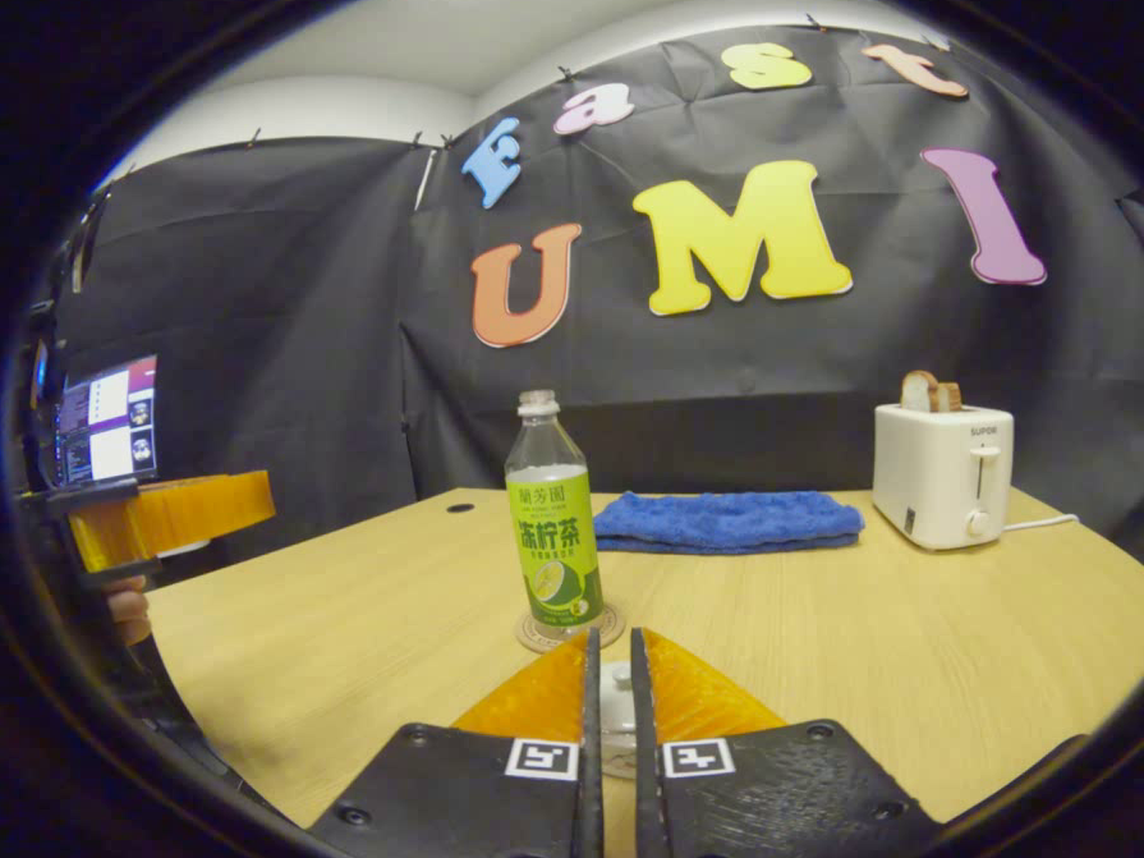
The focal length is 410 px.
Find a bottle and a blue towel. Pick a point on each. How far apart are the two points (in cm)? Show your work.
Bottle: pixel (546, 471), depth ≈ 26.6 cm
Blue towel: pixel (740, 522), depth ≈ 45.8 cm
Gap across the image ≈ 20.6 cm
Depth gap = 45.8 - 26.6 = 19.2 cm
Total distance = sqrt(gap across the image^2 + depth gap^2) = sqrt(20.6^2 + 19.2^2) = 28.2 cm
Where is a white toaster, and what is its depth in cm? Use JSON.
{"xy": [938, 449], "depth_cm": 30.3}
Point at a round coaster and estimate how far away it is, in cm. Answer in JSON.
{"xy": [609, 622], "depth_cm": 30.3}
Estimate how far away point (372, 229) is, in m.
0.916
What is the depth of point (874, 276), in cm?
47.0
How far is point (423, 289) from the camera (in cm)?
95.3
